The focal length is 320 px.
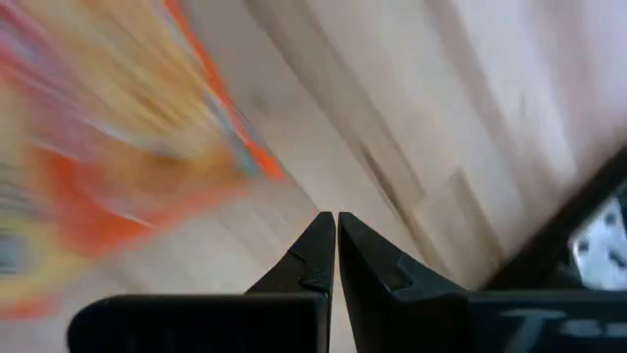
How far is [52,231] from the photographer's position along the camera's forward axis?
0.160 meters

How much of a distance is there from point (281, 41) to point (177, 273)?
143 mm

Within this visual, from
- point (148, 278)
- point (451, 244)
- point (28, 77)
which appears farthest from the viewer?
point (451, 244)

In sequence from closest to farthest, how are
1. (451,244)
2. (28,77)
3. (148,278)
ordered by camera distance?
(28,77)
(148,278)
(451,244)

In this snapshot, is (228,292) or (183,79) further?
(228,292)

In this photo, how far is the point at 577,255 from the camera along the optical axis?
24.2 centimetres

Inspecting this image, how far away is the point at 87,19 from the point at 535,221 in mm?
318

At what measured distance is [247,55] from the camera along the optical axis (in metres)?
0.167

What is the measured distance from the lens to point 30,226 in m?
0.157

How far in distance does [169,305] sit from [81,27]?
166 millimetres

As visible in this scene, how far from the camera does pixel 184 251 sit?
183 mm

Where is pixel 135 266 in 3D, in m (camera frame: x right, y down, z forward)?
(-0.099, 0.050, 0.177)

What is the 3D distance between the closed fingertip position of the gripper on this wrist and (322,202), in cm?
8.9

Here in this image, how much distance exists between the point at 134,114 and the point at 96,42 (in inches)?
1.41

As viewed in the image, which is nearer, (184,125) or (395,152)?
(184,125)

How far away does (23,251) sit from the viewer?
0.161m

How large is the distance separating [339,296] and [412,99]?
5.29 inches

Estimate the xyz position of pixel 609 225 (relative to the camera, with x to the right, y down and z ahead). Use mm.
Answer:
(229, 37, 243)

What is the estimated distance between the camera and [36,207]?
0.156 metres

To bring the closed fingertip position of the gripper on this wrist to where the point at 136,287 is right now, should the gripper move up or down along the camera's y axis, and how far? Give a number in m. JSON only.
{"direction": "down", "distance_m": 0.045}

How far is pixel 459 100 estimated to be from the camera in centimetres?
20.7

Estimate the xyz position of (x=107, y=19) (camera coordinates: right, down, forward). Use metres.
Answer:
(-0.096, -0.074, 0.148)

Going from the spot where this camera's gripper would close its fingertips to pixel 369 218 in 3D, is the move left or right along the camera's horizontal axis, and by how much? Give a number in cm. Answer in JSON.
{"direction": "right", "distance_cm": 2.7}

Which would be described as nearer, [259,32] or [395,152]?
[259,32]

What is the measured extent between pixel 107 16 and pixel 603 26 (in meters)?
0.315

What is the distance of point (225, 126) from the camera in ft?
0.568

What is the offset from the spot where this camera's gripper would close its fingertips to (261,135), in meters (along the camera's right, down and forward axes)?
(-0.040, -0.041, 0.070)
